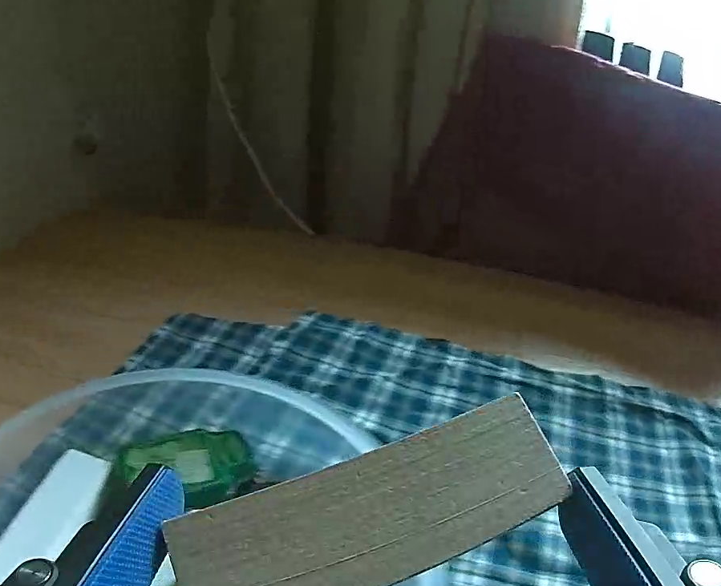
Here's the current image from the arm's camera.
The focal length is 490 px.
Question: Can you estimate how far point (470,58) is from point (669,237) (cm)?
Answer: 33.3

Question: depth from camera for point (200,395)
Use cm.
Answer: 28.7

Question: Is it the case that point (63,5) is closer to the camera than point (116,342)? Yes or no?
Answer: No

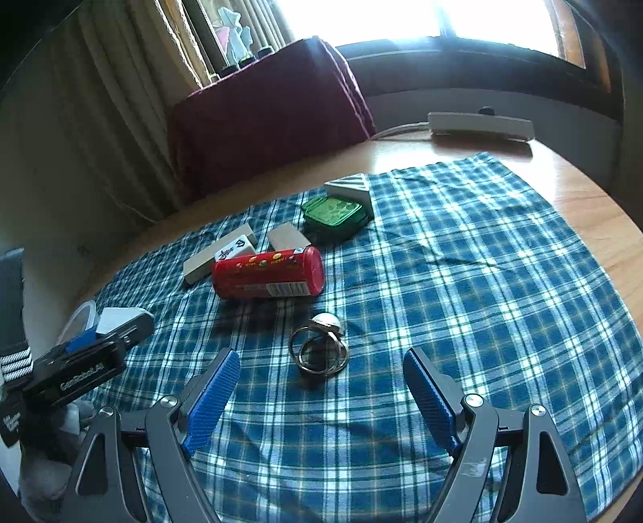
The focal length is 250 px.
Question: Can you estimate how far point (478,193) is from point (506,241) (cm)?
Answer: 7.6

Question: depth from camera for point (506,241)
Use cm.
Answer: 15.7

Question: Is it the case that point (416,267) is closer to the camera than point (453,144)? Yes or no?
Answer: Yes

